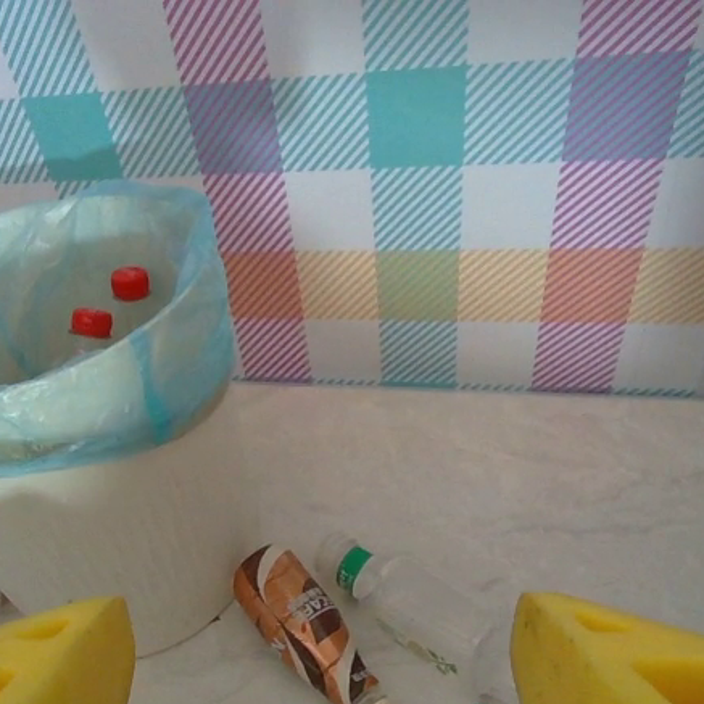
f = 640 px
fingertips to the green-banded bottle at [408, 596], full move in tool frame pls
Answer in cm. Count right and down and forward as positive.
7.2, 28.3, 29.5
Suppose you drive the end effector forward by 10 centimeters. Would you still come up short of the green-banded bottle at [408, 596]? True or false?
True.
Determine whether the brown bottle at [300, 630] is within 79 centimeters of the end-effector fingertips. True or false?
True.
